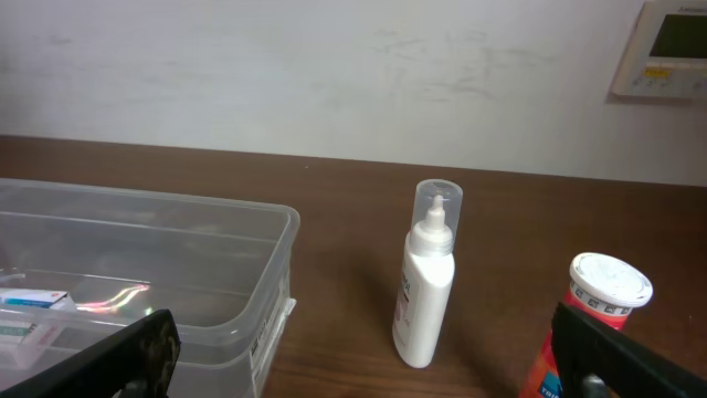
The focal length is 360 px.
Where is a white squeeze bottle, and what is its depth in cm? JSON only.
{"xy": [428, 263], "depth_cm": 23.6}
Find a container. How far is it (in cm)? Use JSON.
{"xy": [144, 252], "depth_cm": 32.4}
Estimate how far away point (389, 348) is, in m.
0.293
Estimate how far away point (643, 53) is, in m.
0.511
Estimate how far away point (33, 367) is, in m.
0.218
